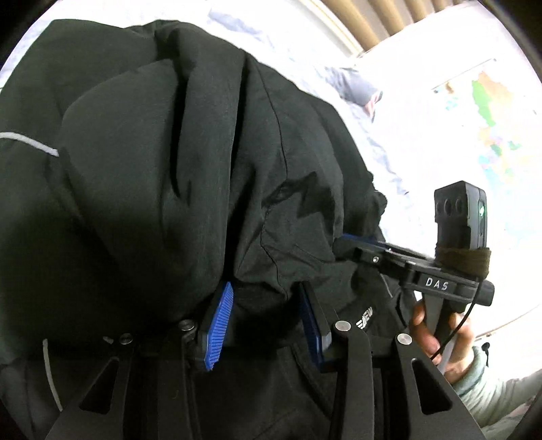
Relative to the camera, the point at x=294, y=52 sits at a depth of 58.0 cm.
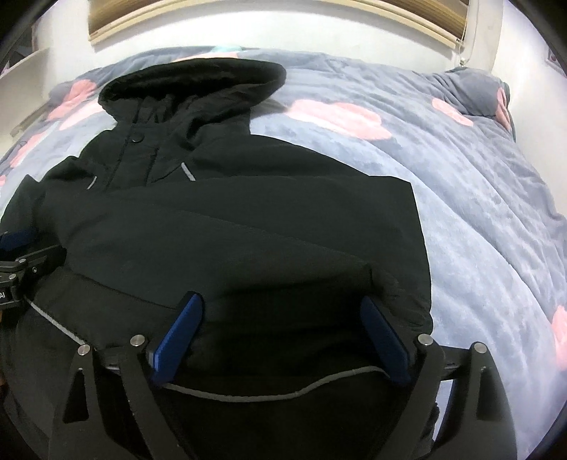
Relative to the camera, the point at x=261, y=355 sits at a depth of 10.1 cm.
